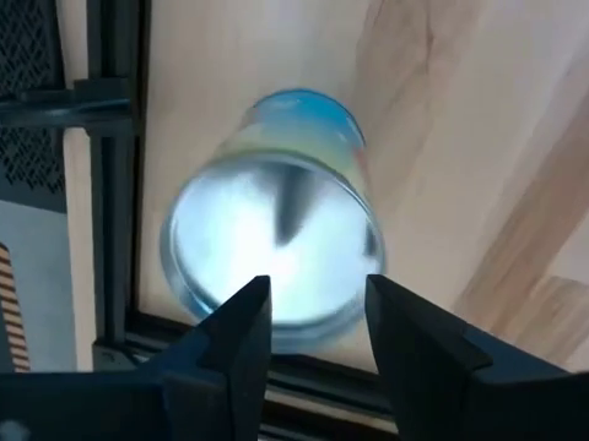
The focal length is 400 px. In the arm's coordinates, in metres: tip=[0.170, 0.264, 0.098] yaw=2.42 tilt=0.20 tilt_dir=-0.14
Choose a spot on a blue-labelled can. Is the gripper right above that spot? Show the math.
Blue-labelled can: at (275, 245)
Spot straight below the gripper: (323, 261)
Error right in the picture ≈ -0.015 m
Error up in the picture ≈ 0.004 m
Picture right, in the arm's axes = (cos(yaw), sin(yaw)) = (cos(2.42), sin(2.42)) = (-0.751, 0.661)
Picture up, in the arm's axes = (-sin(yaw), cos(yaw)) = (-0.661, -0.751)
Move = error right * picture right + error up * picture up = -0.015 * (-0.751, 0.661) + 0.004 * (-0.661, -0.751) = (0.009, -0.013) m
New position = tip + move = (0.170, 0.264) + (0.009, -0.013) = (0.179, 0.251) m
Length of the move = sqrt(0.009^2 + (-0.013)^2) = 0.016 m
Lined up (within 0.02 m)? 0.016 < 0.02, so yes
